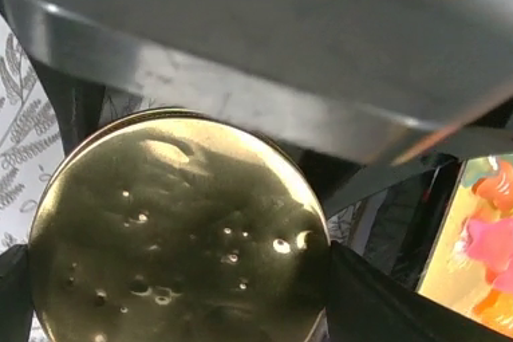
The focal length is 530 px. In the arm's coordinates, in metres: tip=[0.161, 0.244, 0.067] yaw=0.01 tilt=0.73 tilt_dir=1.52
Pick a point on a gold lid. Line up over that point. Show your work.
Gold lid: pixel (180, 238)
Spot straight below the gripper: (183, 257)
Offset right in the picture ~ -0.001 m
Offset up in the picture ~ 0.009 m
Picture right, in the arm's axes = (cos(yaw), sin(yaw)) = (cos(0.01), sin(0.01)) = (1.000, 0.010)
Picture up, in the arm's axes = (-sin(yaw), cos(yaw)) = (-0.010, 1.000)
Move = offset right * picture right + offset up * picture up = -0.001 * (1.000, 0.010) + 0.009 * (-0.010, 1.000) = (-0.001, 0.009) m
Target = tip + move = (0.161, 0.244) + (-0.001, 0.009) = (0.160, 0.253) m
Distance to move = sqrt((-0.001)**2 + 0.009**2) = 0.009 m
Lined up before moving (within 0.02 m)? 0.009 < 0.02, so yes
